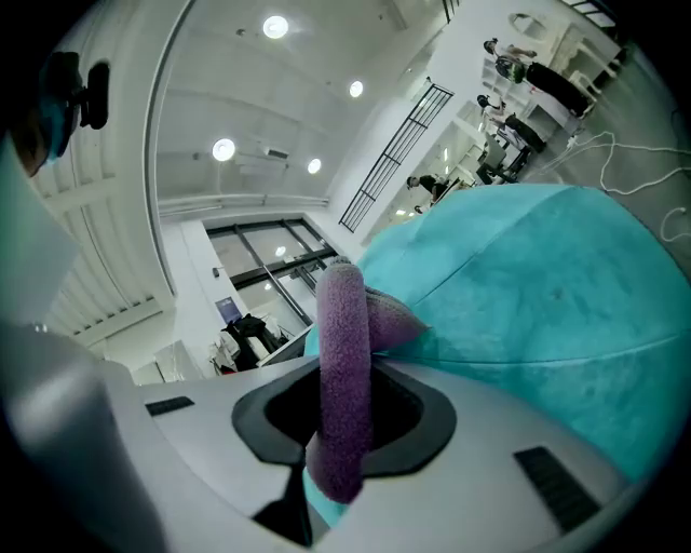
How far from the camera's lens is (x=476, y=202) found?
0.191 meters

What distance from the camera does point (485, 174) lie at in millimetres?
1018

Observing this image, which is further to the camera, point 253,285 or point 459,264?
point 253,285

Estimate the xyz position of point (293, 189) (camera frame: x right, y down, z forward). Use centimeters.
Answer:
(-200.9, -308.4, 539.5)

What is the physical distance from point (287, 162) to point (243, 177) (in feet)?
4.979

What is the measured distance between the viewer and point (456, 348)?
0.106 meters

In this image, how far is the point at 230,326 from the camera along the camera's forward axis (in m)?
1.938

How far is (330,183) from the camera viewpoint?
6.437m

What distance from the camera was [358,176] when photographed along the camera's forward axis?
5659mm

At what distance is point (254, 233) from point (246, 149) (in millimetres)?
2350

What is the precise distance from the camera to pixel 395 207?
594.2 cm

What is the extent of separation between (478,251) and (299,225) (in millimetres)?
6184

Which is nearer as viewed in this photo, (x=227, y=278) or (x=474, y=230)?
(x=474, y=230)

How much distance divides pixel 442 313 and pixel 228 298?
3.199 m

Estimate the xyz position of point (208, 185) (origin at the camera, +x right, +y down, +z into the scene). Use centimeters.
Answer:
(-356.1, -227.1, 309.6)

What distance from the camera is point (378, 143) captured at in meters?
4.844

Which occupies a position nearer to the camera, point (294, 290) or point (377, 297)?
point (377, 297)
